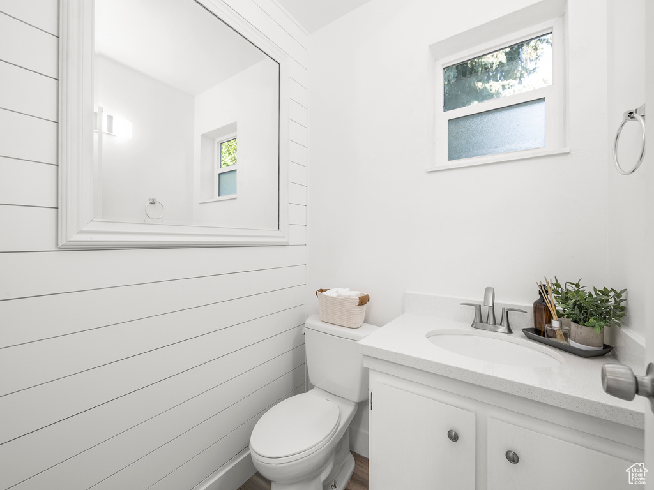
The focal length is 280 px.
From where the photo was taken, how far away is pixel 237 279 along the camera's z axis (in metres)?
1.42

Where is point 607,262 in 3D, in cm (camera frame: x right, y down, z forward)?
(109, 7, 109)

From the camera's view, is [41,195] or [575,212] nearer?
[41,195]

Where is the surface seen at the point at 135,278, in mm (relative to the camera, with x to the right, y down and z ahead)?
(-705, 124, 1031)

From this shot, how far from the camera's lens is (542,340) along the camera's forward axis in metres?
1.05

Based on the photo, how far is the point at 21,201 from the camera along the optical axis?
2.60 ft

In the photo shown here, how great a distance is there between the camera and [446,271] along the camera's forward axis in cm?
140

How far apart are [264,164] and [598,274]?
1.62 metres

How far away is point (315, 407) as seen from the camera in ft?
4.49

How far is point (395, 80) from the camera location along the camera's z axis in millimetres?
1548

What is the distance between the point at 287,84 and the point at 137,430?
186cm

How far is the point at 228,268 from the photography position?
1.37 metres

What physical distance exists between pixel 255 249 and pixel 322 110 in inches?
40.2

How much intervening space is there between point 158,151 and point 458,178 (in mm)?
1347

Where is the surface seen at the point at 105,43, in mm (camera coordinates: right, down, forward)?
(-748, -684, 946)

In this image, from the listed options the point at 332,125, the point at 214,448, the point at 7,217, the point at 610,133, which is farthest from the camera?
the point at 332,125

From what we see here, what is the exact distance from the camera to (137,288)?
1.04 meters

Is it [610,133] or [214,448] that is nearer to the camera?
[610,133]

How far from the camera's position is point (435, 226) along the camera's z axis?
4.70ft

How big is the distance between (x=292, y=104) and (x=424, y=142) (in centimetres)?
88

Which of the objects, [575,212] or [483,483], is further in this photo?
[575,212]

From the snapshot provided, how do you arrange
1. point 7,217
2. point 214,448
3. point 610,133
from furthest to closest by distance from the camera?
point 214,448 > point 610,133 > point 7,217

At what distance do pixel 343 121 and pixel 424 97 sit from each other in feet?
1.62
